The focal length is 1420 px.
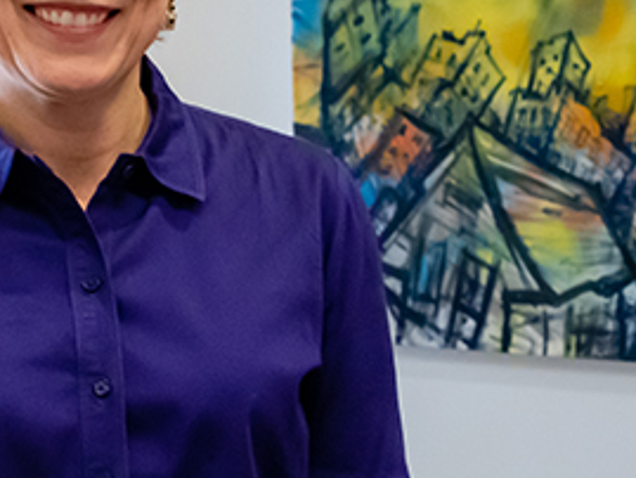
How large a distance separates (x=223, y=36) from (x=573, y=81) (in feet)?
1.57

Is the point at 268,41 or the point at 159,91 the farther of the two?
the point at 268,41

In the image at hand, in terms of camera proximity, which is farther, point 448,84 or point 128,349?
point 448,84

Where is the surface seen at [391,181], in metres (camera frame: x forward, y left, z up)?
(1.89, -0.10, 0.08)

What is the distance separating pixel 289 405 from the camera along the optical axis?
3.62 ft

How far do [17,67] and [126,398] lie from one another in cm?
26

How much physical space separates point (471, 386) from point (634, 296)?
0.25 metres

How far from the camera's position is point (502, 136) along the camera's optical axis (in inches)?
72.8

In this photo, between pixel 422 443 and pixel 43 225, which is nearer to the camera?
pixel 43 225

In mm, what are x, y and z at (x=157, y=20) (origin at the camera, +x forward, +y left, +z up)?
(1093, 125, 170)

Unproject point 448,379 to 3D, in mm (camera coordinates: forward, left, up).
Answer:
(1955, -175, -190)

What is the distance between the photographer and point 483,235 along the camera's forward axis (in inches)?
74.0

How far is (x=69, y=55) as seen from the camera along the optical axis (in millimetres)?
1041

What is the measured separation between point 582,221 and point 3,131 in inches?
37.1

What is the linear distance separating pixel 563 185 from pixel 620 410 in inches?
12.3

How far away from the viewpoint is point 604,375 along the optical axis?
1.91 meters

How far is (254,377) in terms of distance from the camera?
1.08 meters

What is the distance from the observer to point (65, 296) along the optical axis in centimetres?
107

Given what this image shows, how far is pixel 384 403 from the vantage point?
1.17m

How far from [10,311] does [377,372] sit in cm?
30

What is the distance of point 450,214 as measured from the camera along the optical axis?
6.18 ft
